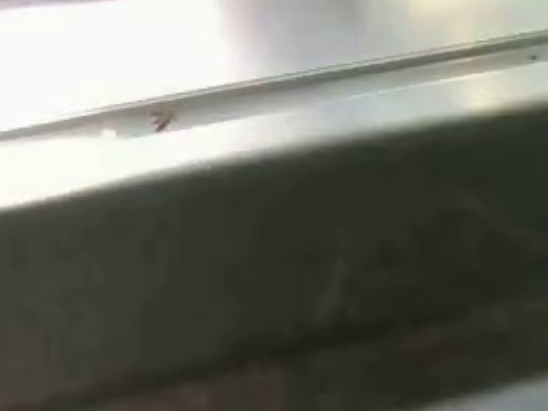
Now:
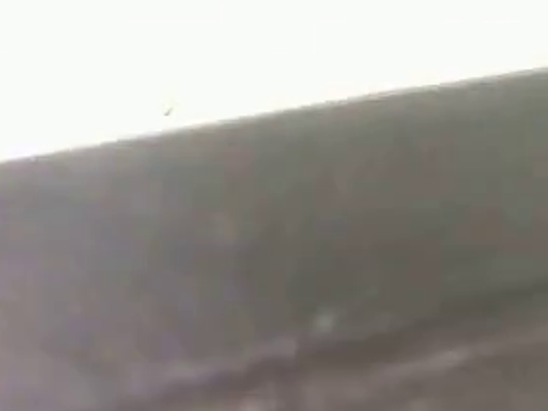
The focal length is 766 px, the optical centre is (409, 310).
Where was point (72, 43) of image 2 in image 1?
[69, 63]
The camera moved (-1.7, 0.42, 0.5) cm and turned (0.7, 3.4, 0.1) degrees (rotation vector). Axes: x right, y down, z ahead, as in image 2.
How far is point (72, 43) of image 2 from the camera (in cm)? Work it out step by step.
Same point in image 1: (69, 63)
Lens distortion: small
With the camera's turn undone = (69, 63) rotated by (-0.7, -3.4, -0.1) degrees = (14, 67)
Disparity in x = 14 - 72 = -58 px
Pixels from centre = 14 - 409 = -395 px
Depth = (focal length × move right - pixels from centre × move ahead) / disparity = (766 × (-1.7) - (-395) × 0.5) / (-58) = (-1302.2 - (-197.5)) / (-58) = -1104.7 / (-58) = 19.0 cm
